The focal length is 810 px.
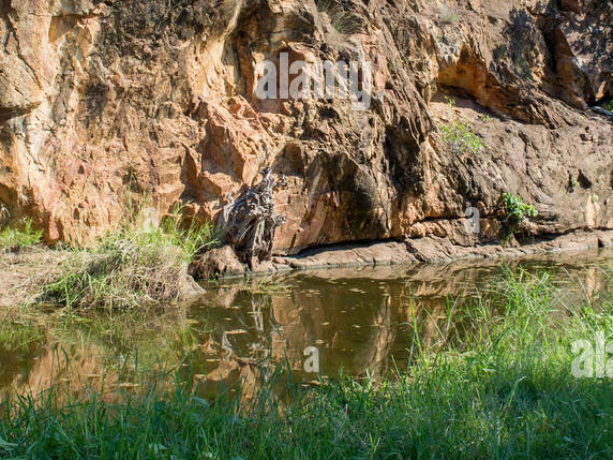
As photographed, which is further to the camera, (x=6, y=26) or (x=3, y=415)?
(x=6, y=26)

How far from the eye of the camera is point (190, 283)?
1025cm

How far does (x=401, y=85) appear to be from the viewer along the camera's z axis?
1369cm

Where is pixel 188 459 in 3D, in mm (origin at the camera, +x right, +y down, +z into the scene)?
(-548, 1048, 3926)

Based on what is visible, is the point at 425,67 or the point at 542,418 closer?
the point at 542,418

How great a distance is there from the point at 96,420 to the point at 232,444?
701 mm

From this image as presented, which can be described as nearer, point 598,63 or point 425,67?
point 425,67

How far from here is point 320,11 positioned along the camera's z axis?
13201mm

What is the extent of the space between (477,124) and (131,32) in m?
7.08

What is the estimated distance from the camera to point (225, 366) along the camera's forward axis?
721 cm

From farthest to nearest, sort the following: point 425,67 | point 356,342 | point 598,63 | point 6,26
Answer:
point 598,63, point 425,67, point 6,26, point 356,342

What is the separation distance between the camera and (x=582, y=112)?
665 inches

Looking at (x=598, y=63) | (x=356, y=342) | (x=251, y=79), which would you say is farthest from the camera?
(x=598, y=63)

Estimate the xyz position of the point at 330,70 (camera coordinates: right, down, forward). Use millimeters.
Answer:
(383, -2537, 12650)

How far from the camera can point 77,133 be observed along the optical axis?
1104cm

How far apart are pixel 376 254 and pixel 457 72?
487cm

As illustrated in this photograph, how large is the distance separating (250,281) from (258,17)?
4.08m

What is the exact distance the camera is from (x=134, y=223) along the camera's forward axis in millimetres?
11371

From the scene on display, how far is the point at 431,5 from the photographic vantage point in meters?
15.4

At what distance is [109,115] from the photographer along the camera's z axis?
36.7ft

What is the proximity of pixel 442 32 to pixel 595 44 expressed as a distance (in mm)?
4482

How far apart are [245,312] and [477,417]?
202 inches

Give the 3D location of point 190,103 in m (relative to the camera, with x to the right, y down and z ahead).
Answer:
(-1.71, -1.87, 11.80)
